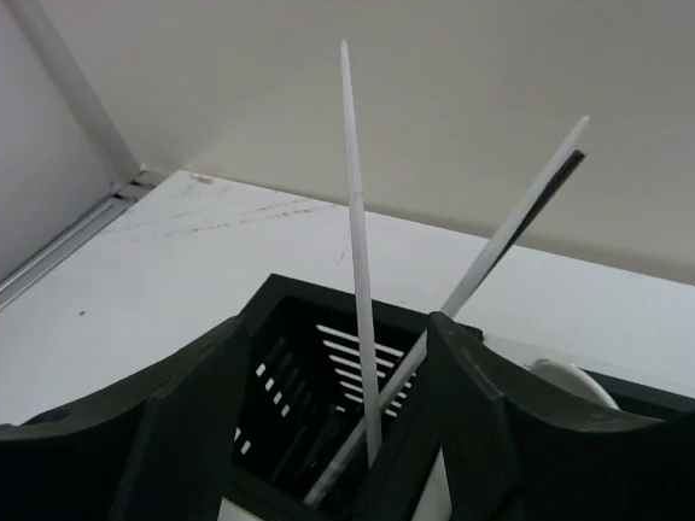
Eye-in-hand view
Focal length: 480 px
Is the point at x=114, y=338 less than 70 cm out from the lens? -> Yes.
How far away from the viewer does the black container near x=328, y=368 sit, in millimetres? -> 254
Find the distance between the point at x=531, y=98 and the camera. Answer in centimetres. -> 31.1
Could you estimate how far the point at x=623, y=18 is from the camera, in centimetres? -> 25.4
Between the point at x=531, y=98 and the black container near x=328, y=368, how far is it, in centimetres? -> 21.8
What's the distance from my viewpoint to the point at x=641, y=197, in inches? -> 12.5
